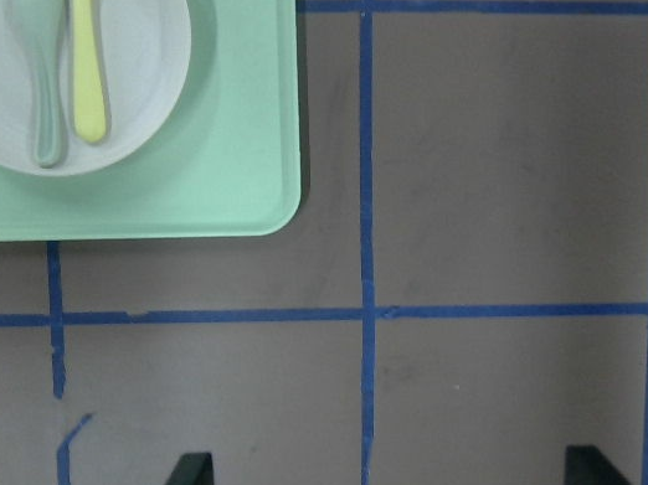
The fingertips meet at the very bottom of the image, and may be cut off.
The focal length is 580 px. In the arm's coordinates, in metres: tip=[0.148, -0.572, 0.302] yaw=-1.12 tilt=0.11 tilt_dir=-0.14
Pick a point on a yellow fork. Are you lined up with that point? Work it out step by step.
Yellow fork: pixel (85, 55)
Where the gripper would land: (339, 321)
Error right in the picture: about -0.186 m
Error up in the picture: about 0.208 m
Picture right, in the arm's axes = (cos(yaw), sin(yaw)) = (cos(-1.12), sin(-1.12)) = (0.436, -0.900)
Picture up, in the arm's axes = (-sin(yaw), cos(yaw)) = (0.900, 0.436)
Move = error right * picture right + error up * picture up = -0.186 * (0.436, -0.900) + 0.208 * (0.900, 0.436) = (0.106, 0.258) m
Target = tip + move = (0.148, -0.572) + (0.106, 0.258) = (0.254, -0.314) m
Distance to move = sqrt(0.106^2 + 0.258^2) = 0.279 m
Lined up (within 0.02 m)? 0.279 >= 0.02, so no
